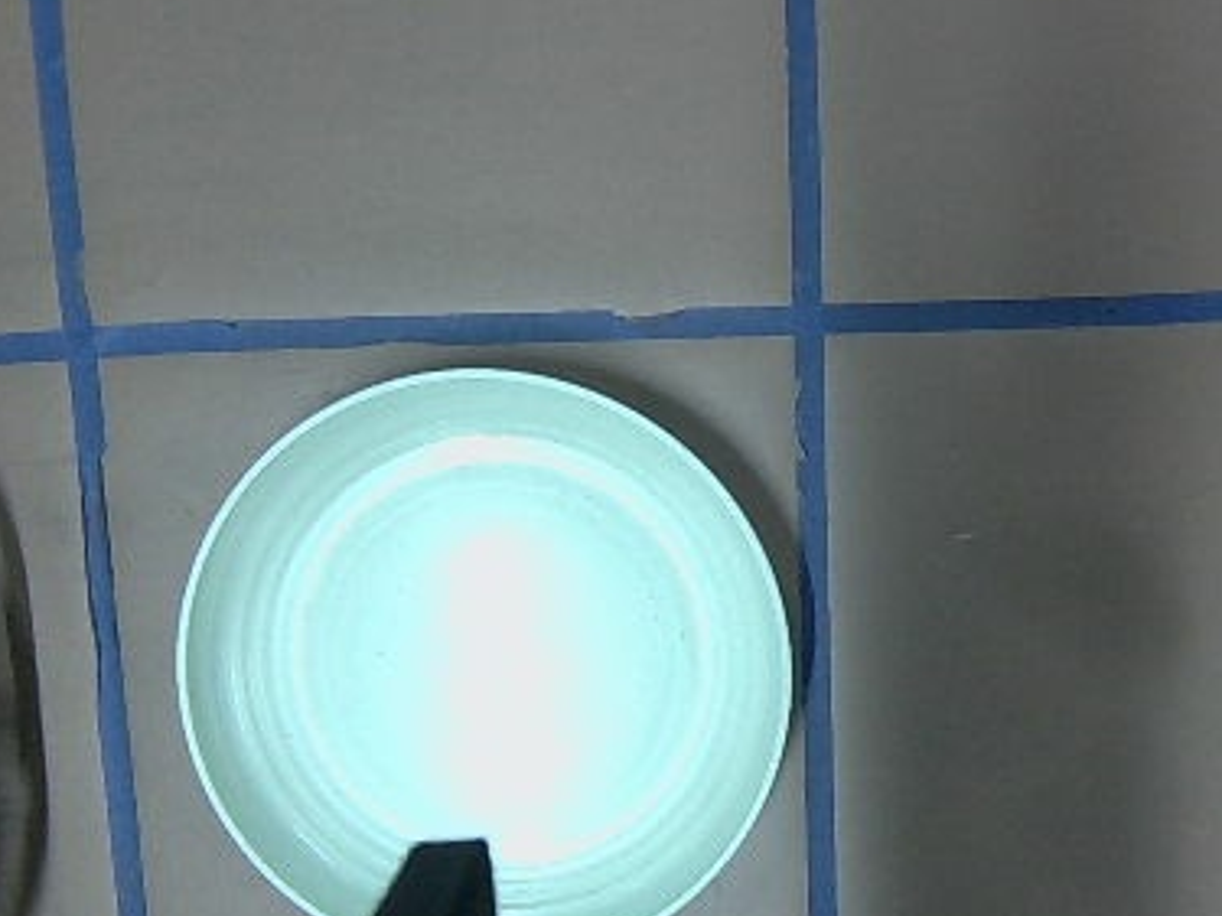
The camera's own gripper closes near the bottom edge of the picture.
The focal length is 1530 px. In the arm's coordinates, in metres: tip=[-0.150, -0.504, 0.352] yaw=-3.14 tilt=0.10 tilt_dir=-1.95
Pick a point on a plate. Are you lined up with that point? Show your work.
Plate: at (483, 611)
Where the gripper would land: (864, 509)
Offset right in the image ≈ -0.126 m
Offset up in the image ≈ -0.031 m
Image right, in the arm's axes = (cos(yaw), sin(yaw)) = (cos(-3.14), sin(-3.14)) = (-1.000, -0.002)
Image up, in the arm's axes = (-sin(yaw), cos(yaw)) = (0.002, -1.000)
Move = offset right × image right + offset up × image up = -0.126 × (-1.000, -0.002) + (-0.031) × (0.002, -1.000) = (0.126, 0.031) m
New position = tip + move = (-0.150, -0.504) + (0.126, 0.031) = (-0.024, -0.473) m
Distance to move = √(0.126² + 0.031²) = 0.130 m
Lined up (within 0.02 m)? 0.130 ≥ 0.02, so no
